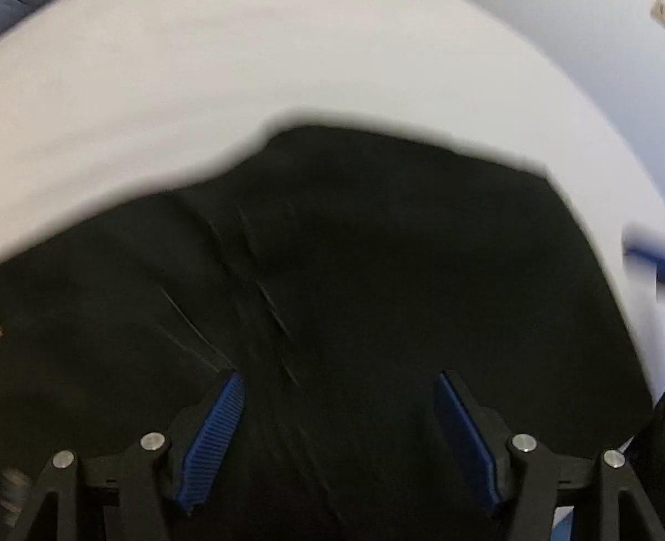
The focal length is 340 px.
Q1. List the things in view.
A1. Black gripper fingers with blue pads, dark cloth, pale surface, blurry blue object

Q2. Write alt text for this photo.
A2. Gripper fingers with blue ribbed pads are in front of a dark cloth on a pale, curved-edged surface.

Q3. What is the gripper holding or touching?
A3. Nothing clearly held; dark cloth lies close by

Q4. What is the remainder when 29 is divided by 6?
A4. The remainder is 5

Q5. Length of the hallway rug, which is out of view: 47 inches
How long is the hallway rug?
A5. The hallway rug is 47 inches long.

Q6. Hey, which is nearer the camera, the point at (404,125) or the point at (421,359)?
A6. The point at (421,359)

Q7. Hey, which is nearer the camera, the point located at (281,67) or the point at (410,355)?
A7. The point at (410,355)

